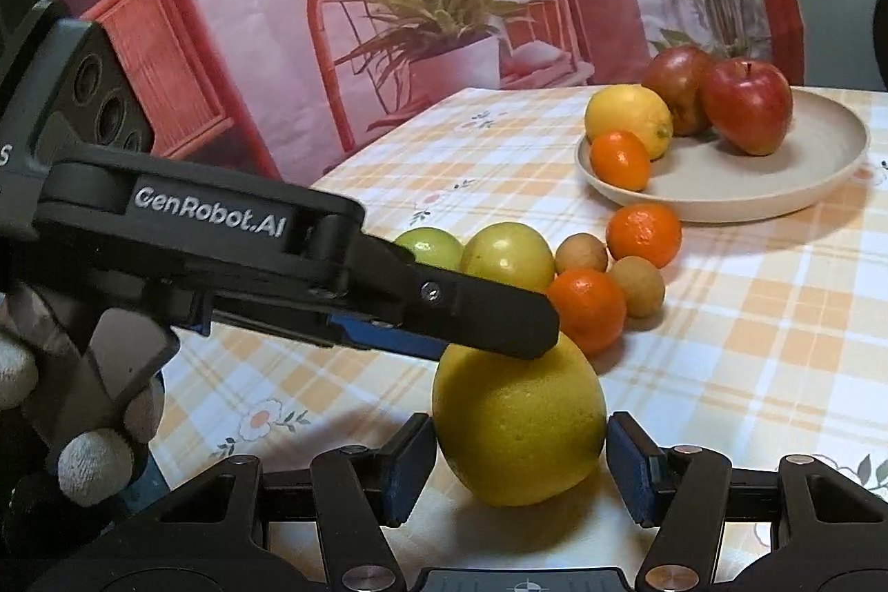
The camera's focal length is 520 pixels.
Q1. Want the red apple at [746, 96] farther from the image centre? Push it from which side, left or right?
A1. left

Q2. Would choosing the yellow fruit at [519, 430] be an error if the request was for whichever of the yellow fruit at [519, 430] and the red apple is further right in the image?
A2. yes

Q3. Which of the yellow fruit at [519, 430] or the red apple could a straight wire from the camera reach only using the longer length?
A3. the red apple

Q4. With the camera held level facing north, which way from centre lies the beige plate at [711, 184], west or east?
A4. east

